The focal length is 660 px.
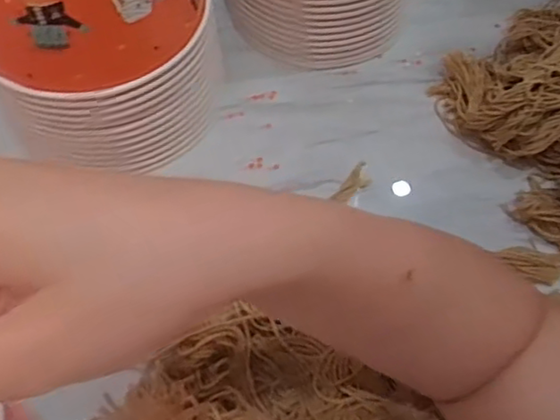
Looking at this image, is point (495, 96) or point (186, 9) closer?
point (186, 9)

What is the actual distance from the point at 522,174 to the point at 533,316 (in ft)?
0.596

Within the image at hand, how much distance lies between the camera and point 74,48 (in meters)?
0.393

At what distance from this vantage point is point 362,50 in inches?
21.24

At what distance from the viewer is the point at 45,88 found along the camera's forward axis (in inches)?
16.56

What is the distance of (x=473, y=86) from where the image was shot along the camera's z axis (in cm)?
50.8

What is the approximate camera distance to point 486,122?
1.574ft

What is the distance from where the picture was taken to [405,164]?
1.636 ft

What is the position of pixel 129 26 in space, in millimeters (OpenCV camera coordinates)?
(-90, -110, 395)

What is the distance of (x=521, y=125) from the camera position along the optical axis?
0.465m

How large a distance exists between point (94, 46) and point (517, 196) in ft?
1.025

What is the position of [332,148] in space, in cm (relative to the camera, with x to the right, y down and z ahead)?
(4.2, -4.9, 51.5)

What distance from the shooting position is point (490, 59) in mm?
531

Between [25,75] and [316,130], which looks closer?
[25,75]

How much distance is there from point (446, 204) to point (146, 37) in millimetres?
244

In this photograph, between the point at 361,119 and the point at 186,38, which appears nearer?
the point at 186,38

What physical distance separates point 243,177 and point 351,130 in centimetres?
9.3

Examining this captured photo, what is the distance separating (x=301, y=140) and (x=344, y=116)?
0.040 m

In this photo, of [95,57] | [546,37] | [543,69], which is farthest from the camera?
[546,37]

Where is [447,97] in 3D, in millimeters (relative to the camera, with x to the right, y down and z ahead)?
(139, -93, 529)

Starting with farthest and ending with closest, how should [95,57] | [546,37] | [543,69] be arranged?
[546,37] > [543,69] > [95,57]

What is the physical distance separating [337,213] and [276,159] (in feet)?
0.828

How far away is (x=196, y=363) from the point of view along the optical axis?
0.405 meters
